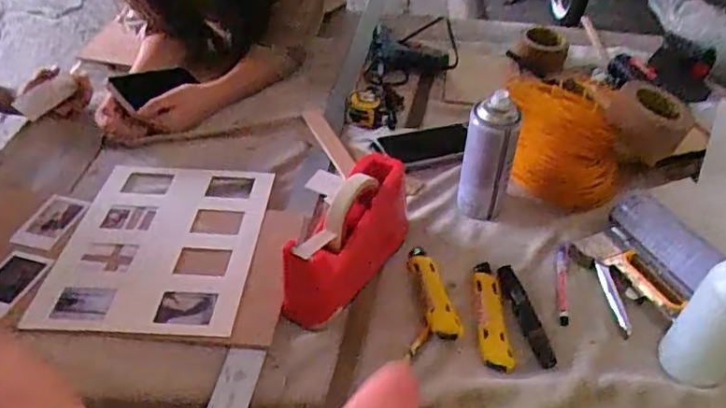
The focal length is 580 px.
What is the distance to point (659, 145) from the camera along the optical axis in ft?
2.740

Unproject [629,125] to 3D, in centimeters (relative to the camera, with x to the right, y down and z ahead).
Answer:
(39.8, -11.7, 83.3)

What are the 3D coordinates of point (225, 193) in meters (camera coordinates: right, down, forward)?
(-0.194, -0.015, 0.839)

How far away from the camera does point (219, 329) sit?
2.104ft

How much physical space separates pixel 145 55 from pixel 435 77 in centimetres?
54.0

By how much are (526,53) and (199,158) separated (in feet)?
1.982

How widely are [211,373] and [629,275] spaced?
50.4 cm

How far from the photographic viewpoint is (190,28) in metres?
1.000

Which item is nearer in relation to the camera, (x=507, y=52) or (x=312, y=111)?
(x=312, y=111)

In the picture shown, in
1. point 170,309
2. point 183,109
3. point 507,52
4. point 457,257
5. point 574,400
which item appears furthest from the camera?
point 507,52

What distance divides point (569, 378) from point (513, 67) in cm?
64.8

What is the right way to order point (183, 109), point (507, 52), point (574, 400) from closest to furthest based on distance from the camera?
point (574, 400), point (183, 109), point (507, 52)

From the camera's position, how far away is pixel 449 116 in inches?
40.33

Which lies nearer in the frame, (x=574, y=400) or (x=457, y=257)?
(x=574, y=400)

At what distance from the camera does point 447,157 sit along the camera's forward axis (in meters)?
0.859

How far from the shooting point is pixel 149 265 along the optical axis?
71.6 centimetres

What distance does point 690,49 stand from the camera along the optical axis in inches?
40.75

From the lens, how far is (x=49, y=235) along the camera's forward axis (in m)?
0.754

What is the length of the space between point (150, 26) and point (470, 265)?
710mm

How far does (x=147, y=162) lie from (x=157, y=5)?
0.968 feet

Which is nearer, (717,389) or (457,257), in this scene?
(717,389)

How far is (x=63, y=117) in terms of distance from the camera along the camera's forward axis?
93.0 cm

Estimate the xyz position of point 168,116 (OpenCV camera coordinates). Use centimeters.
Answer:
(-28.2, -12.8, 86.2)
